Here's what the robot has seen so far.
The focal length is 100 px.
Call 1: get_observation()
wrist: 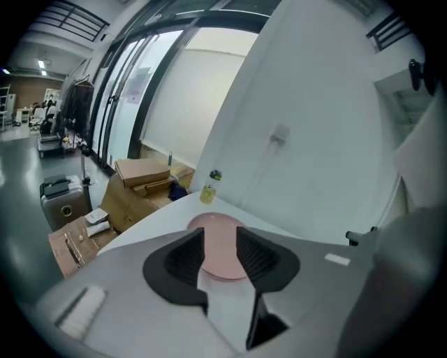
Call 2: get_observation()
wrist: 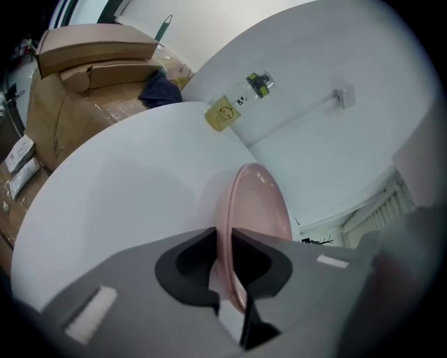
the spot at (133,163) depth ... 9.4 cm
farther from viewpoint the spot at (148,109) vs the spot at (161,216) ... the spot at (148,109)
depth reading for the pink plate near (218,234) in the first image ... 35.9 cm
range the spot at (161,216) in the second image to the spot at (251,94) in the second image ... 27.4 cm
